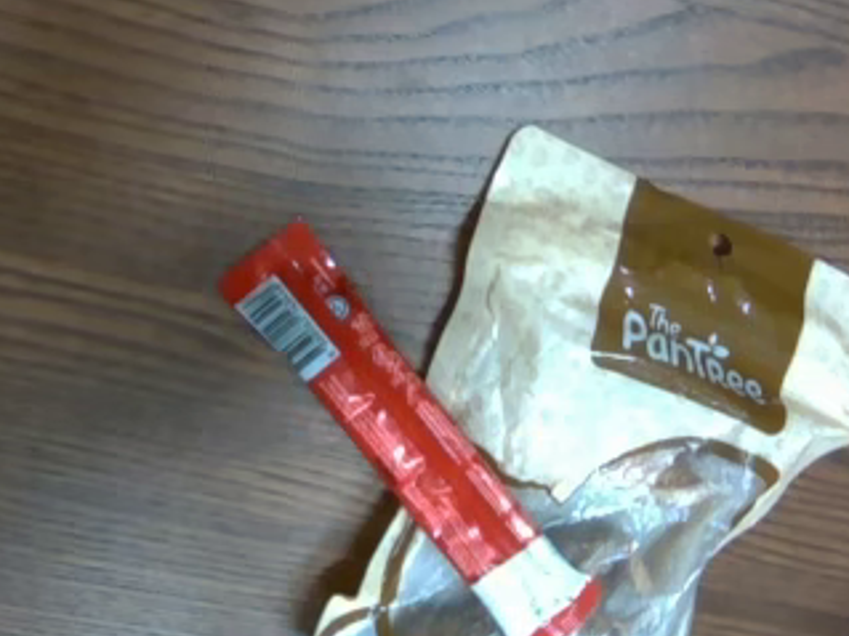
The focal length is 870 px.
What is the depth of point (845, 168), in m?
0.283
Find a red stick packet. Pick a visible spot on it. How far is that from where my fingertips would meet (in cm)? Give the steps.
Where the fingertips would meet: at (368, 627), depth ≈ 9.5 cm
Red stick packet: at (286, 288), depth ≈ 26.4 cm
Forward = object depth − fingertip depth = 26.4 − 9.5 = 16.9 cm
Right of the fingertips ≈ -2.7 cm
Down from the fingertips ≈ -4.4 cm
Total distance = √(forward² + right² + down²) = √(16.9² + (-2.7)² + (-4.4)²) = 17.7 cm
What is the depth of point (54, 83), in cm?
24.9
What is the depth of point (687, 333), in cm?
26.5
